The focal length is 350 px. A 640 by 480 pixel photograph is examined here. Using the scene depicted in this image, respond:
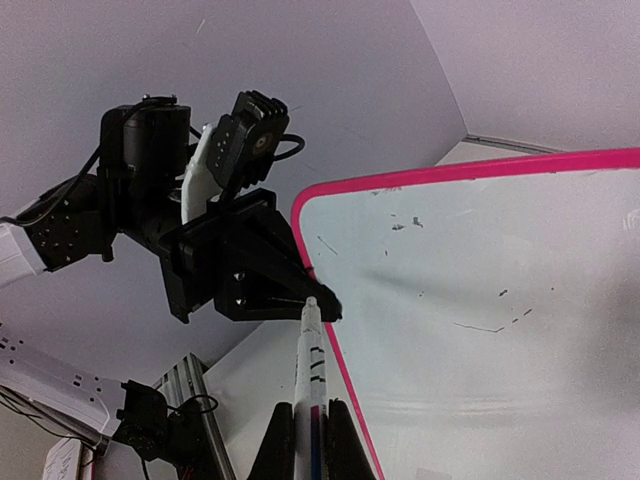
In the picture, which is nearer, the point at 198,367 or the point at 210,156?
the point at 210,156

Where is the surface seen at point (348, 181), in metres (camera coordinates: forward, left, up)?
(0.156, -0.017, 0.027)

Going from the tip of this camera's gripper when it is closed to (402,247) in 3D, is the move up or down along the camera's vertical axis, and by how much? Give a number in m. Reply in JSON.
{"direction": "up", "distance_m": 0.048}

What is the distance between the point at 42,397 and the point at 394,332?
38.3 centimetres

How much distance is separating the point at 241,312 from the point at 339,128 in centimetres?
47.1

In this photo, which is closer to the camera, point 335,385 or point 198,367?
point 335,385

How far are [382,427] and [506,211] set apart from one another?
0.174 metres

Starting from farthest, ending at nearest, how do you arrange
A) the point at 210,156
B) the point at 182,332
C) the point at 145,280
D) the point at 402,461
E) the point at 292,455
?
1. the point at 182,332
2. the point at 145,280
3. the point at 402,461
4. the point at 210,156
5. the point at 292,455

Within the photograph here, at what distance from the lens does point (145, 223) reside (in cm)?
24.8

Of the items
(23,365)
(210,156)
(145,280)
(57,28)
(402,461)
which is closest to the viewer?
(210,156)

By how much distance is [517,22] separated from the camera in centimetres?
41.7

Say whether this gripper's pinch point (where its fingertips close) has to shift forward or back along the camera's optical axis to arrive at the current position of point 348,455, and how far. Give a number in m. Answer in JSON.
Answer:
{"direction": "back", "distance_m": 0.028}

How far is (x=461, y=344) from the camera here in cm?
14.7

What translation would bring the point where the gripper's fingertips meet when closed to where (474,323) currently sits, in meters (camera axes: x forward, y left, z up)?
(0.044, -0.070, 0.015)

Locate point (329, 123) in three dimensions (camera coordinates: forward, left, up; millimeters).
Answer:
(593, -31, 211)

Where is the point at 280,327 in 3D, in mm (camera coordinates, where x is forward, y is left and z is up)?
(574, 54, -147)

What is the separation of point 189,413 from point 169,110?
47.0 centimetres

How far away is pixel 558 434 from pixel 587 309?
0.079 m

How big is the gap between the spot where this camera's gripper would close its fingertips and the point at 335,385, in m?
0.364

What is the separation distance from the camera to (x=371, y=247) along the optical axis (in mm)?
162

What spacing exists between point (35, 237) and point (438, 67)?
77.5 centimetres

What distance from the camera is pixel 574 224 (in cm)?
9.4

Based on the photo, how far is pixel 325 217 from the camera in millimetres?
173

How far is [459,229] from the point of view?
128 millimetres

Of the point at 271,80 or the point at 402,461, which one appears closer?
the point at 402,461

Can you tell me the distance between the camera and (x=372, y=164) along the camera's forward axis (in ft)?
2.171

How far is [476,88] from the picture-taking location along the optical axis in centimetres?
62.2
